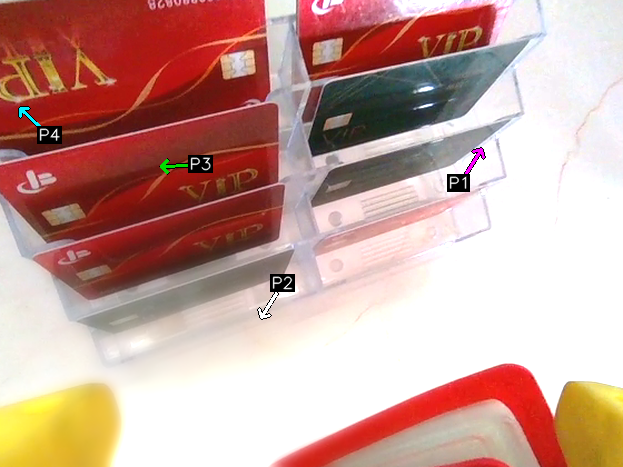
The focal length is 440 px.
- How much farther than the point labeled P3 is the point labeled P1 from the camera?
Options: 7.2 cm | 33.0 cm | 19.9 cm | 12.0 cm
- 12.0 cm
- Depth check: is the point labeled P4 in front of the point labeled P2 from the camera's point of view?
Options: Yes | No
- Yes
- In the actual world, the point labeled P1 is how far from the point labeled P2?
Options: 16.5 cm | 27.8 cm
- 16.5 cm
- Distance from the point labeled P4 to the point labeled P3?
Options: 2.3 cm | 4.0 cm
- 4.0 cm
